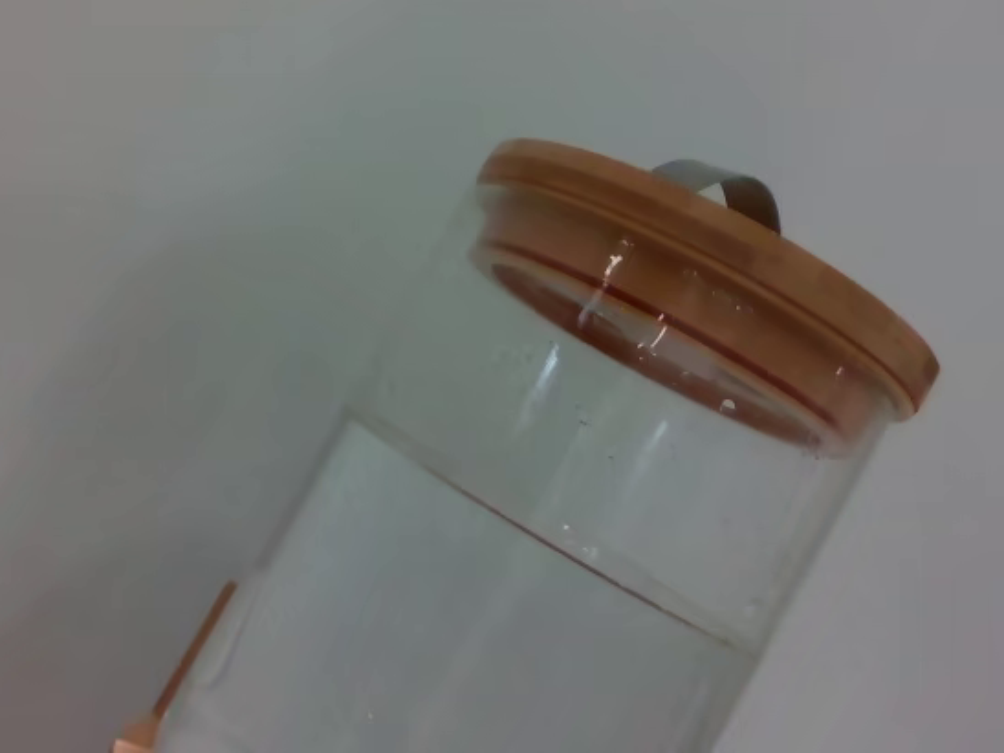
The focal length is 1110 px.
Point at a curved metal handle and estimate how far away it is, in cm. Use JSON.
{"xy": [744, 195], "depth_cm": 33.3}
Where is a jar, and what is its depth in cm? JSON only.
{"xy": [611, 427], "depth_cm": 29.1}
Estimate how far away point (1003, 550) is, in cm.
64.3
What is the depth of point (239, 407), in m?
0.442
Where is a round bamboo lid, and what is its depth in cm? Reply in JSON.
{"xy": [790, 314], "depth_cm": 28.0}
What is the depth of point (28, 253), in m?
0.389
